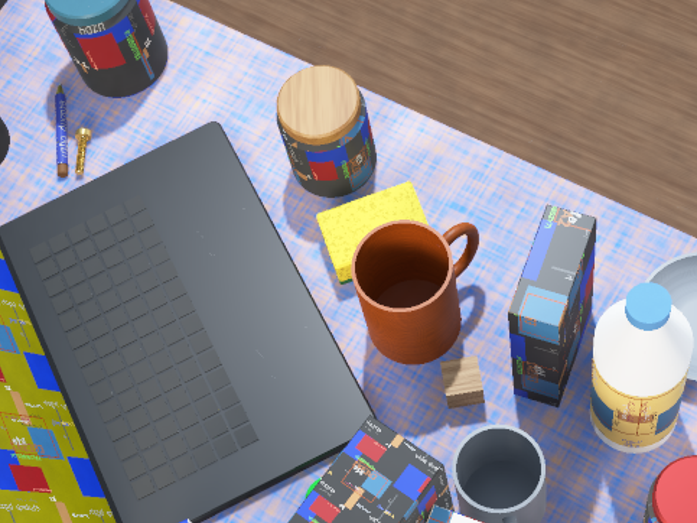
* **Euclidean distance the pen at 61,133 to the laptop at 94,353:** 0.23 m
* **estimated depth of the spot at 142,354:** 1.25 m
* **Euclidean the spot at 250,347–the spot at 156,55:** 0.30 m
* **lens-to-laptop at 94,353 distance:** 1.25 m
